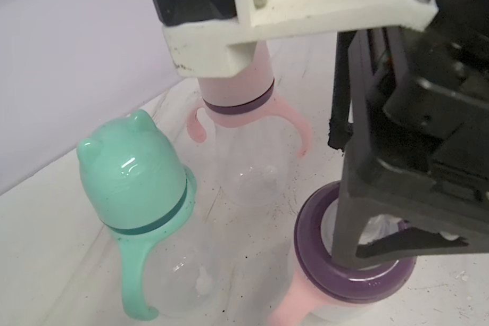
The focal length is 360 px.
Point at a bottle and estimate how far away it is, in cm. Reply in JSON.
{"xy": [137, 181], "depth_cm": 22.5}
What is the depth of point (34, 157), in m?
0.55
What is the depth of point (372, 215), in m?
0.12
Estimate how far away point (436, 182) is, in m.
0.10
